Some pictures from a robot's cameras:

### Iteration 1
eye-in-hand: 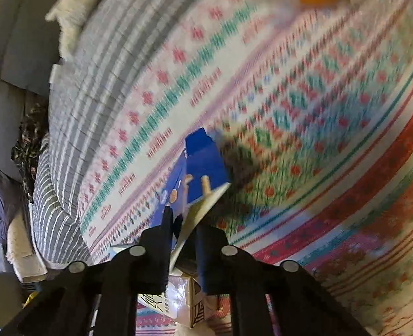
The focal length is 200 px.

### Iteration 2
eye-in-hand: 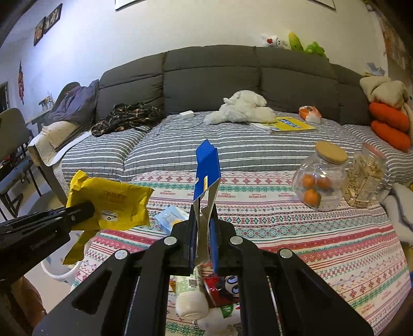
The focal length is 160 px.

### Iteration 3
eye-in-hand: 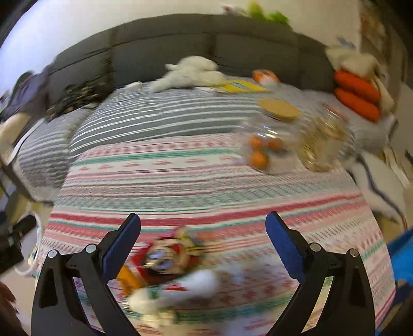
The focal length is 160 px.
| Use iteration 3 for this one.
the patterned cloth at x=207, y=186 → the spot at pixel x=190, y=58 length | 637 millimeters |
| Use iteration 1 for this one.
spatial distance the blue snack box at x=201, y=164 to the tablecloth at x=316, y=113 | 78 millimeters |
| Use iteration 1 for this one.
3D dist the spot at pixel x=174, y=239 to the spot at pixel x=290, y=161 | 82 millimeters |
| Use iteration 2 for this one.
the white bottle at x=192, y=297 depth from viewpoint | 137 millimeters |
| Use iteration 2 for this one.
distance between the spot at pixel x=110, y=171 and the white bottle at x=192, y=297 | 496 millimeters |
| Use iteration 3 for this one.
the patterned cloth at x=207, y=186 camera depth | 287 millimeters |
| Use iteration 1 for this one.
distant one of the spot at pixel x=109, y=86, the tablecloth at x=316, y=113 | The spot at pixel x=109, y=86 |
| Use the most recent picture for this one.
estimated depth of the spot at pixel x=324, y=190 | 268 millimeters |
